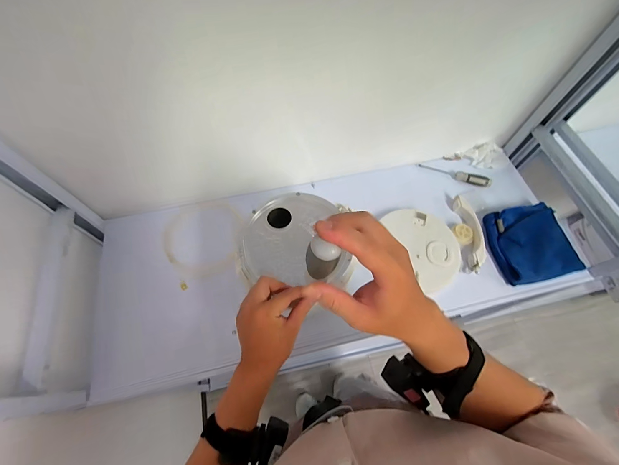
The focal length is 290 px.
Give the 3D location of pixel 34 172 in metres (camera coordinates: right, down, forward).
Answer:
(-0.494, -0.109, 0.515)

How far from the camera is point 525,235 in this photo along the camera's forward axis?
2.219 feet

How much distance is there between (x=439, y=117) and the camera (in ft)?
2.779

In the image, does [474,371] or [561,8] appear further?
[561,8]

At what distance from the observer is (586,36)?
604 mm

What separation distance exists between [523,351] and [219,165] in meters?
1.773

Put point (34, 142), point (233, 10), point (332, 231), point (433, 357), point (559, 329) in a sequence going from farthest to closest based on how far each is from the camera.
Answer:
point (559, 329), point (233, 10), point (34, 142), point (433, 357), point (332, 231)

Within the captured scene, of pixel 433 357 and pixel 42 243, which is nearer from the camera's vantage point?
pixel 433 357

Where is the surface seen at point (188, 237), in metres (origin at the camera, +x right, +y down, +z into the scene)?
(-0.285, 0.012, 0.674)

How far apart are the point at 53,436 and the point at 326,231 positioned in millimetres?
679

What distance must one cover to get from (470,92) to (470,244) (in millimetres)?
438

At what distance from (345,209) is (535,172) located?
1.133 metres

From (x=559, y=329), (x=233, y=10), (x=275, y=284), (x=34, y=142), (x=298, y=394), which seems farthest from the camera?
(x=559, y=329)

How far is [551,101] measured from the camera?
70.8 centimetres

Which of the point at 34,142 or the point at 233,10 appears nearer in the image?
the point at 34,142

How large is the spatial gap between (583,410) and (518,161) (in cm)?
155.0

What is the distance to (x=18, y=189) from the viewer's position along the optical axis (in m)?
0.532

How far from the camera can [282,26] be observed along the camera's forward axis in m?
0.725

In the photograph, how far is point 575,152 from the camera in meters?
0.712

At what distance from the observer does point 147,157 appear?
622mm

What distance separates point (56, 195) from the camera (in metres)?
0.561

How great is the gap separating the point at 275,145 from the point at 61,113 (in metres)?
0.438

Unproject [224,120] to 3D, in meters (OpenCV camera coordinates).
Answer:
(-0.210, -0.278, 0.708)
